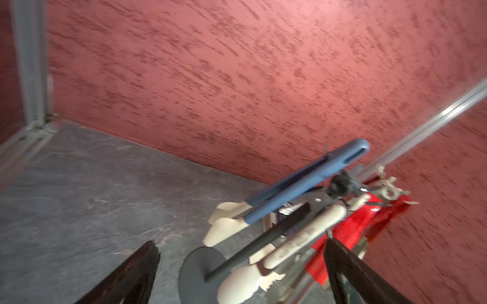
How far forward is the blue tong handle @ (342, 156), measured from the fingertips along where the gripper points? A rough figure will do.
10 cm
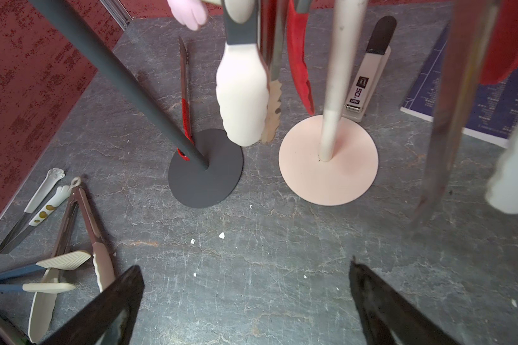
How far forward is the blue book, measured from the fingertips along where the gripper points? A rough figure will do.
22 cm
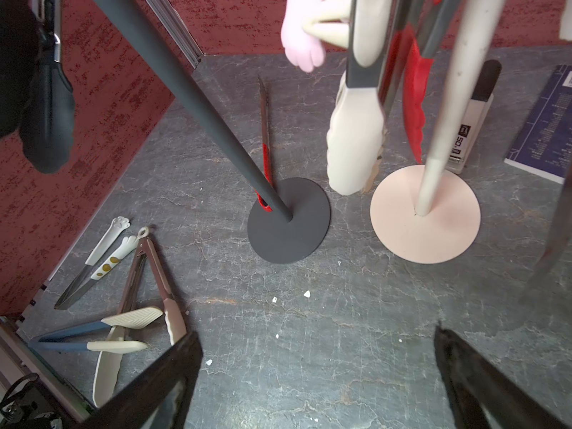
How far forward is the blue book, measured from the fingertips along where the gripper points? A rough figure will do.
26 cm
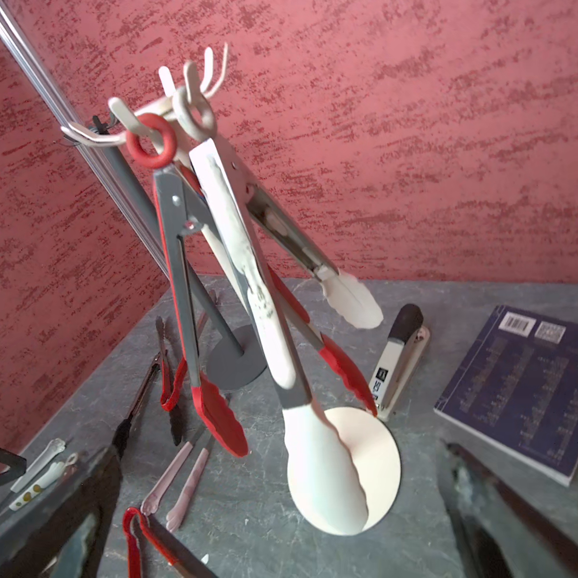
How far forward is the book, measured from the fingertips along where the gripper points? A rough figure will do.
22 cm
